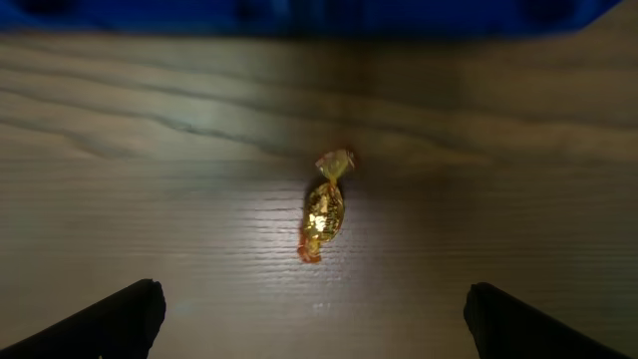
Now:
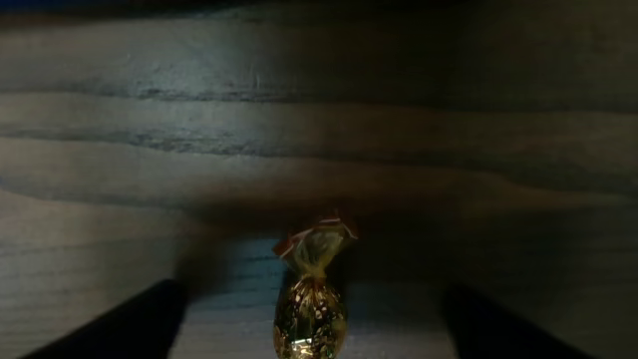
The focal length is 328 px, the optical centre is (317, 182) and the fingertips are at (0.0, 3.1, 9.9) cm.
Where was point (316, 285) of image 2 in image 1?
[330, 187]
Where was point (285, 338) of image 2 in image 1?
[311, 214]
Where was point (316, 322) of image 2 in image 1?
[329, 206]
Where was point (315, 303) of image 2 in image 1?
[329, 196]
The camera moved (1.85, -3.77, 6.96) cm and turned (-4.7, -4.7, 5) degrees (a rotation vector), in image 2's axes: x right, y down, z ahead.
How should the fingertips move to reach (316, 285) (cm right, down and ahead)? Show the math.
Same point in image 1: (330, 187)
Lens distortion: small
With the camera's turn undone = (330, 187) rotated by (4.7, 4.7, -5) degrees = (356, 158)
Disparity in y = 158 − 285 = -127 px
Pixels from centre = 158 − 182 = -24 px
Depth = (focal length × move down − pixels from centre × move ahead) ÷ disparity = (328 × (-3.77) − (-24) × 6.96) ÷ (-127) = (-1236.56 − (-167.04)) ÷ (-127) = -1069.52 ÷ (-127) = 8.4 cm
Right of the camera = (x − centre x) × depth ÷ focal length = (316 − 317) × 8.4 ÷ 328 = 0.0 cm
Down from the camera = (y − centre y) × depth ÷ focal length = (285 − 182) × 8.4 ÷ 328 = 2.6 cm
Offset = (right, down, depth) − fingertips = (0.0, 2.6, 8.4) − (0.0, 3.1, 9.9) = (0.0, -0.5, -1.5) cm
Would closing now pinch that exact spot? maybe
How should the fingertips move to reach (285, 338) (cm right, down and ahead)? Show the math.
Same point in image 1: (311, 214)
Lens distortion: small
With the camera's turn undone = (311, 214) rotated by (4.7, 4.7, -5) degrees = (340, 186)
Disparity in y = 186 − 338 = -152 px
Pixels from centre = 186 − 182 = 4 px
Depth = (focal length × move down − pixels from centre × move ahead) ÷ disparity = (328 × (-3.77) − 4 × 6.96) ÷ (-152) = (-1236.56 − 27.84) ÷ (-152) = -1264.4 ÷ (-152) = 8.3 cm
Right of the camera = (x − centre x) × depth ÷ focal length = (285 − 317) × 8.3 ÷ 328 = -0.8 cm
Down from the camera = (y − centre y) × depth ÷ focal length = (338 − 182) × 8.3 ÷ 328 = 3.9 cm
Offset = (right, down, depth) − fingertips = (-0.8, 3.9, 8.3) − (0.0, 3.1, 9.9) = (-0.8, 0.8, -1.6) cm
Would closing now pinch that exact spot? yes
